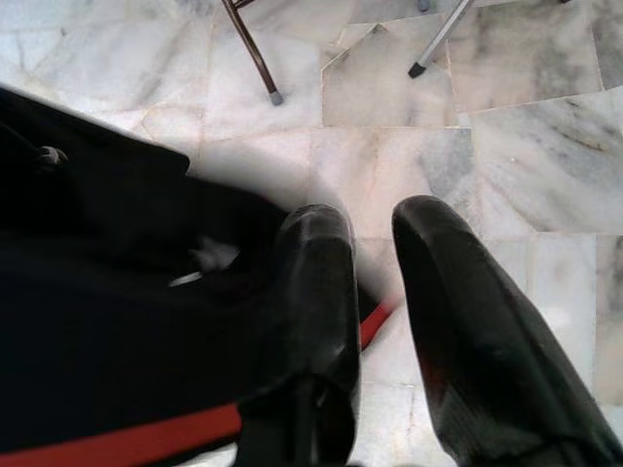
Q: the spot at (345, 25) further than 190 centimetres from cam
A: no
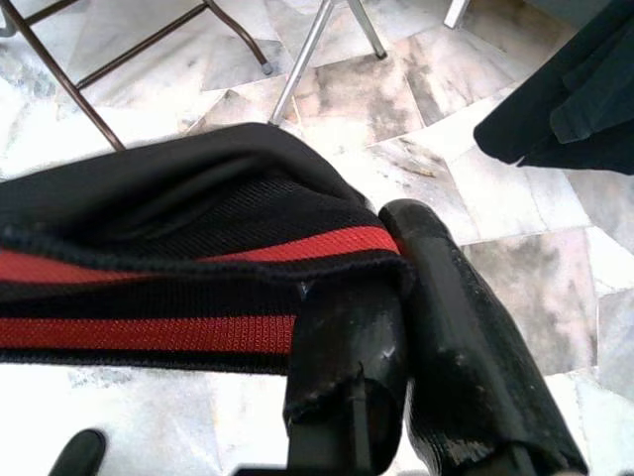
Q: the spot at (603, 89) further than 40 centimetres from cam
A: yes
